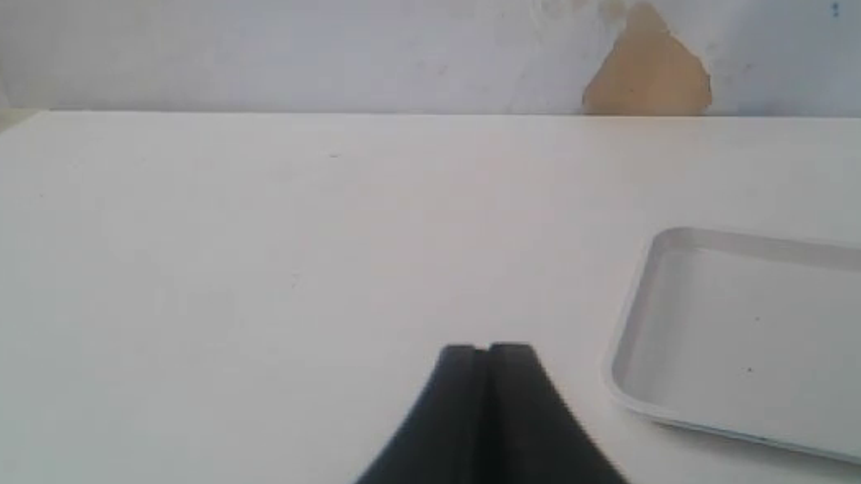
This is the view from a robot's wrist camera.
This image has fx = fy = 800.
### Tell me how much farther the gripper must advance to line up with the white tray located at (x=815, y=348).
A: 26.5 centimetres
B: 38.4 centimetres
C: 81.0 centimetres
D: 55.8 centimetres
A

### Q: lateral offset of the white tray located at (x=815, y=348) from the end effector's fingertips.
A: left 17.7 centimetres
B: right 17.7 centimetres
B

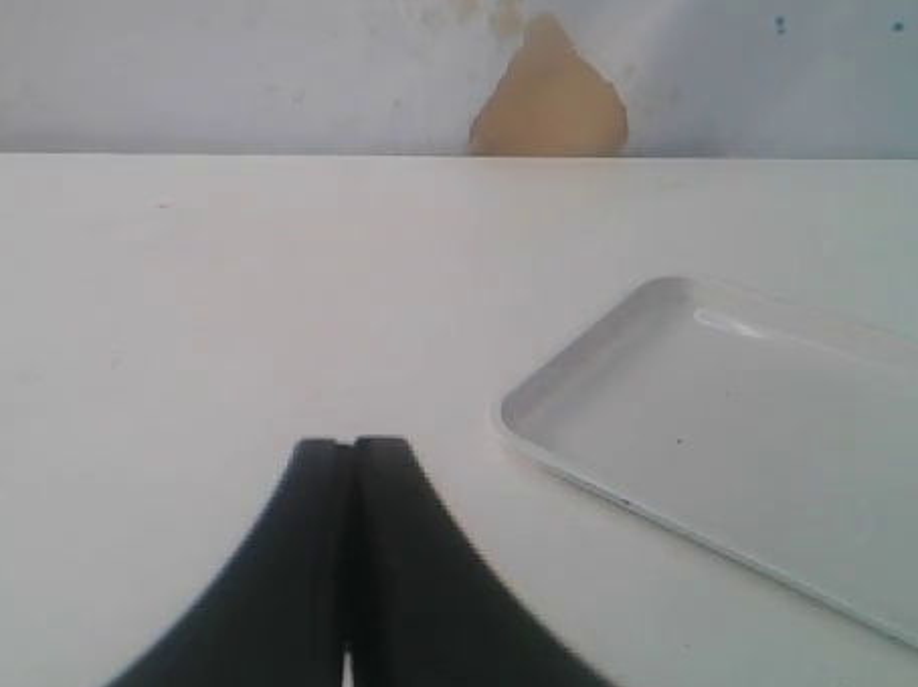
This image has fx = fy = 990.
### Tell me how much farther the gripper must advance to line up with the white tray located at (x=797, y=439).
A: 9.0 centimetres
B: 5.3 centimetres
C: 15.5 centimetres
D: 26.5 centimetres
D

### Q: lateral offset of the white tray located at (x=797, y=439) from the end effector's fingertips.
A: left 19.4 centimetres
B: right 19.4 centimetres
B

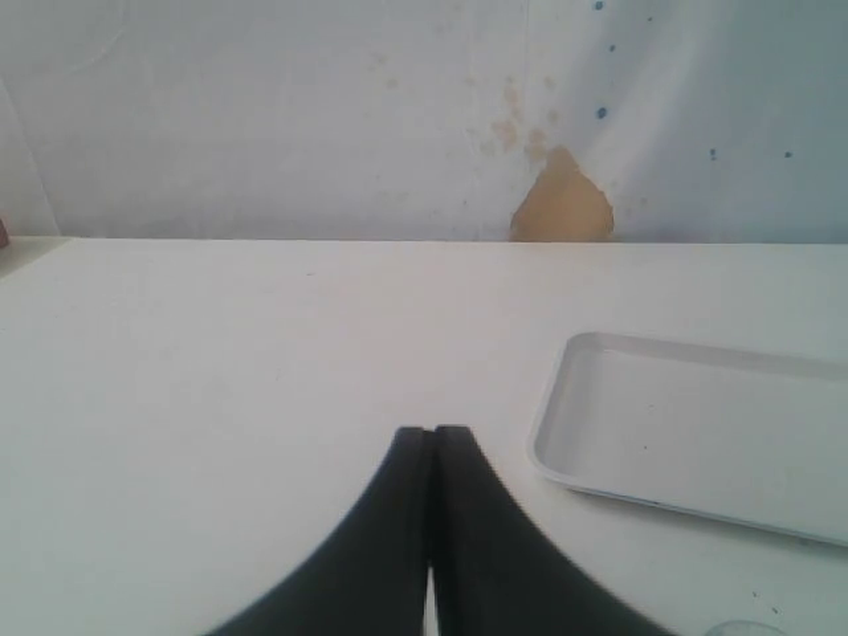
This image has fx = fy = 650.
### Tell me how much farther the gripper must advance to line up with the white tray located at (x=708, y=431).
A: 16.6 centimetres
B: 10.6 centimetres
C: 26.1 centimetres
C

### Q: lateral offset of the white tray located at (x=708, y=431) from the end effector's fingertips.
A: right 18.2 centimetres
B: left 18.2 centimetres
A

